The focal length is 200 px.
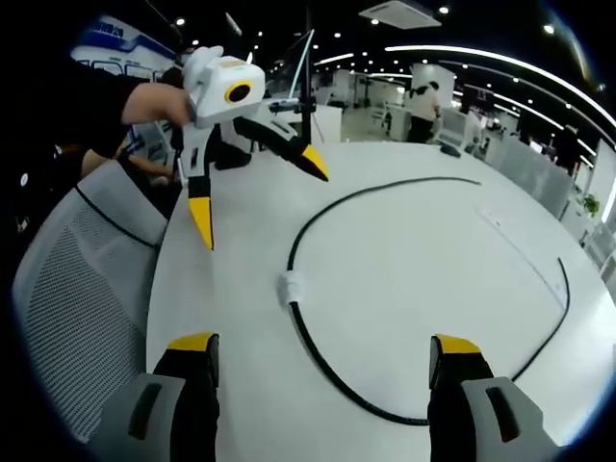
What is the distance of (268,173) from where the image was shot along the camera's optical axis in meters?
0.424

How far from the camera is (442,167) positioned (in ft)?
1.691

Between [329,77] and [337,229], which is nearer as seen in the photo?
[337,229]

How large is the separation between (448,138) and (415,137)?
0.877 m

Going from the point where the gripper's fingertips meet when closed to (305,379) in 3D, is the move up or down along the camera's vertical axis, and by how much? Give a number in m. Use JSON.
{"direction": "down", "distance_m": 0.050}

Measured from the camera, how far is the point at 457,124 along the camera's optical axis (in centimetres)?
190.7

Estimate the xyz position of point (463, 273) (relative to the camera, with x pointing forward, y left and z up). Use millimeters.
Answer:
(212, -192, -46)

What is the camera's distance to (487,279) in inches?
7.90

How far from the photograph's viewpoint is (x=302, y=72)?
20.29 inches

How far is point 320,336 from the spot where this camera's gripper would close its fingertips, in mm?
45

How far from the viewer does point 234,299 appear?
18.9 cm

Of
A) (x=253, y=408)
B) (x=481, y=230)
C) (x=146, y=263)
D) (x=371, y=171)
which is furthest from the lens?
(x=371, y=171)

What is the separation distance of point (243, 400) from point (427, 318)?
0.185 m

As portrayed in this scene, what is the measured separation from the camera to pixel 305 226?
27.1 centimetres

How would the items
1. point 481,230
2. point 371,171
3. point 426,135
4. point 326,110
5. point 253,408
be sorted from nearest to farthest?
point 253,408, point 481,230, point 371,171, point 326,110, point 426,135

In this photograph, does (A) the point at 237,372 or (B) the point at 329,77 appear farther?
(B) the point at 329,77

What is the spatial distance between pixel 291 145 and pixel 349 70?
20.085 feet

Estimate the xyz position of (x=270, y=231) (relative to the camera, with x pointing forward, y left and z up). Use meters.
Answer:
(0.272, 0.061, 0.010)

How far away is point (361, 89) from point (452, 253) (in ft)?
19.479

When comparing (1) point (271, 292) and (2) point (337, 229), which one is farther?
(2) point (337, 229)

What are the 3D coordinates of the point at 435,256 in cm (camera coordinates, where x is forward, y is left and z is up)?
(23.6, -15.8, -2.4)

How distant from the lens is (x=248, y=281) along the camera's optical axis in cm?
20.7

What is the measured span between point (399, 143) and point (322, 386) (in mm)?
806

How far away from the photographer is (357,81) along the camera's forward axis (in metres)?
4.300

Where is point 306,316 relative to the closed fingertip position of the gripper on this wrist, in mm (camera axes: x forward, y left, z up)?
(53, 13, -10)

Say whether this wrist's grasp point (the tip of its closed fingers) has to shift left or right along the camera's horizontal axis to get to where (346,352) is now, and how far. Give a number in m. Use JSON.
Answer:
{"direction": "right", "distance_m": 0.022}

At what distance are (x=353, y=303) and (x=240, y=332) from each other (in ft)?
0.365
